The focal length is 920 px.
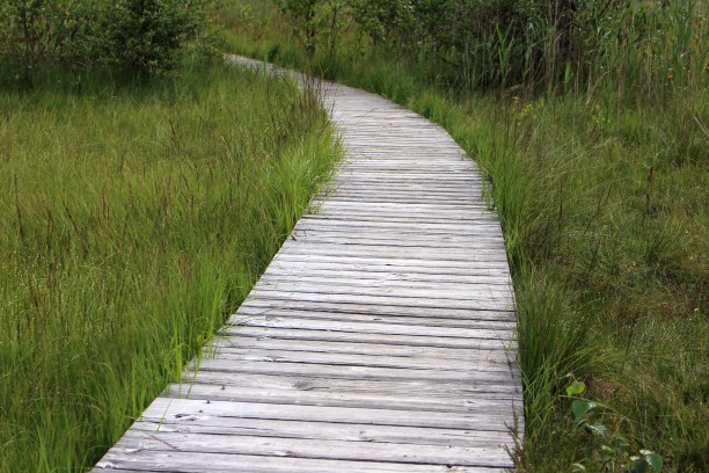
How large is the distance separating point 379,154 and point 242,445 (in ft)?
15.1

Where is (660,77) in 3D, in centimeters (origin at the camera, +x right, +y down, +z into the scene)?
(265, -138, 798)

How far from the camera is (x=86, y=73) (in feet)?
32.9

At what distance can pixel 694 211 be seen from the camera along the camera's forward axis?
19.8 feet

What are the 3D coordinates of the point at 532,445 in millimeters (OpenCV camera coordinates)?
(516, 607, 2667)

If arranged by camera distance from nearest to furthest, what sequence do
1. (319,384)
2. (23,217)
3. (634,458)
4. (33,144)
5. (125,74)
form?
1. (634,458)
2. (319,384)
3. (23,217)
4. (33,144)
5. (125,74)

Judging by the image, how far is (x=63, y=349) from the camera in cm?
318

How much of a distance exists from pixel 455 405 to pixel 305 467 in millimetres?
636

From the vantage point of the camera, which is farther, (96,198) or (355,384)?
(96,198)

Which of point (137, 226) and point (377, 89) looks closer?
point (137, 226)

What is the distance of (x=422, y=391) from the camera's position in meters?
3.05

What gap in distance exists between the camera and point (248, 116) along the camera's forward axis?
812 cm

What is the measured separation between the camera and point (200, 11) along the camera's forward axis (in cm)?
1071

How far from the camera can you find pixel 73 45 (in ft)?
34.0

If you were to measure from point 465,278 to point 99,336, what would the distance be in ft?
5.79

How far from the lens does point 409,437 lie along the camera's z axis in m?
2.71

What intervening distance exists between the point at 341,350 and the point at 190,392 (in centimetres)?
63

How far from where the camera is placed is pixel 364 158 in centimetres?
695

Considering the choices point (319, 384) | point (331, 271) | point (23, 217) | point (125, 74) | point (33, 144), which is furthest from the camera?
point (125, 74)

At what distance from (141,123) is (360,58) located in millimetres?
4511

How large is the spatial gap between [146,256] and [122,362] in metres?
1.10

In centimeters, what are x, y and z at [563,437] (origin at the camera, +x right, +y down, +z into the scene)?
(66, 63, 290)

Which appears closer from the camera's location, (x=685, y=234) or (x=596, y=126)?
(x=685, y=234)
